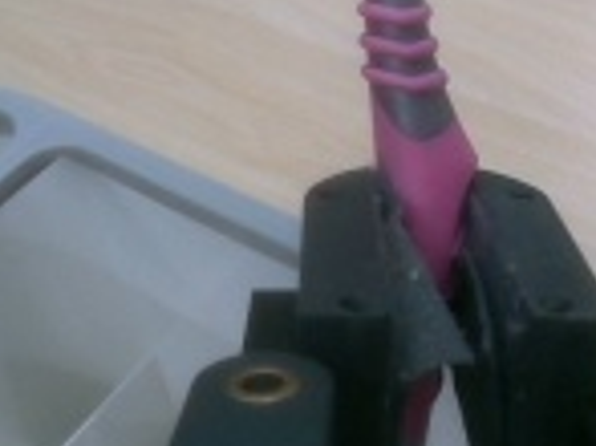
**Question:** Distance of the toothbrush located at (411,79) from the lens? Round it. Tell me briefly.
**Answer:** About 4 inches from the camera.

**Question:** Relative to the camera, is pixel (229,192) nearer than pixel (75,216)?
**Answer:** Yes

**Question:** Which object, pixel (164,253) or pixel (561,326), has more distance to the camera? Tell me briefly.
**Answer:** Pixel (164,253).

